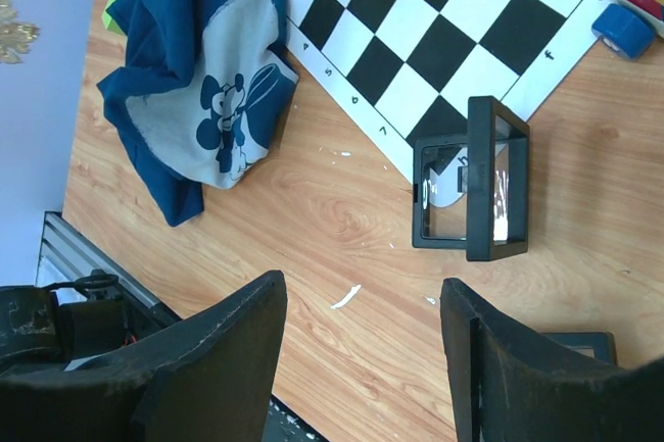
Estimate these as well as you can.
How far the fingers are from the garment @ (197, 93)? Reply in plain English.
It measures 29.0 cm.
